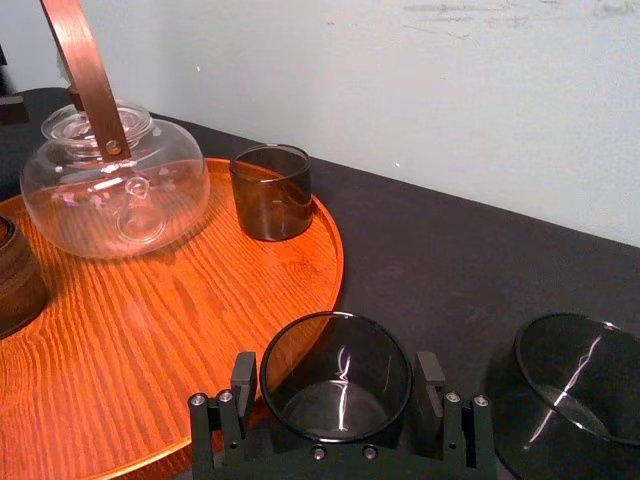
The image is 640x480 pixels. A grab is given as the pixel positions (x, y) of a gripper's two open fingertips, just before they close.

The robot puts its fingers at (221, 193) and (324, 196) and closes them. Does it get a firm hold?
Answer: Yes

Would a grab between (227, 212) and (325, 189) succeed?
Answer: Yes

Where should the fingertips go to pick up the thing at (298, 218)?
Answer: [[230, 209], [315, 182]]

